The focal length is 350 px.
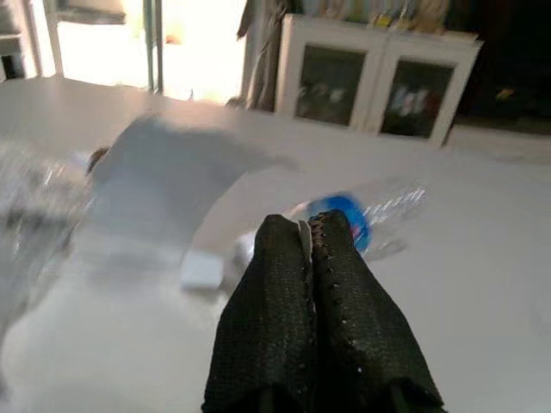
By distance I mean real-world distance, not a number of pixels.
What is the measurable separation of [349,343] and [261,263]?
22mm

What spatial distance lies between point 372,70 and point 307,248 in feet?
4.15

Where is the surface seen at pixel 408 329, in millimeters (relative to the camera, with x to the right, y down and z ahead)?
(24, 23, 62)

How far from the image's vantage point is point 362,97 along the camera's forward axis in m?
1.25

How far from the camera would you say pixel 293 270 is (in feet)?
0.22

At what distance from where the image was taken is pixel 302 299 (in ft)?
0.20

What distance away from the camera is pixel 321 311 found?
0.07 meters

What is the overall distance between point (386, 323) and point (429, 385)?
0.01 meters

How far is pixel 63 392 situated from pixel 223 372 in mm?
108

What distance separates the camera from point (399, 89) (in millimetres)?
1266

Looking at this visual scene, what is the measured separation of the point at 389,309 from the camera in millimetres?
63

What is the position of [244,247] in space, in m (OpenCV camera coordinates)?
(-0.019, 0.027, 0.214)

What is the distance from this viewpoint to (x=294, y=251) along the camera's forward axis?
0.07 meters

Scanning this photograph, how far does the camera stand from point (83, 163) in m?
0.33

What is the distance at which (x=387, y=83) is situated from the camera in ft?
4.03

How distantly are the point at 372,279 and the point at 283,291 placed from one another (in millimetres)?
19

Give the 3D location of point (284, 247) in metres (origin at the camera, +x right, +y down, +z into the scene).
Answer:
(0.002, 0.010, 0.075)

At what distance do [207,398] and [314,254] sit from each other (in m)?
0.04
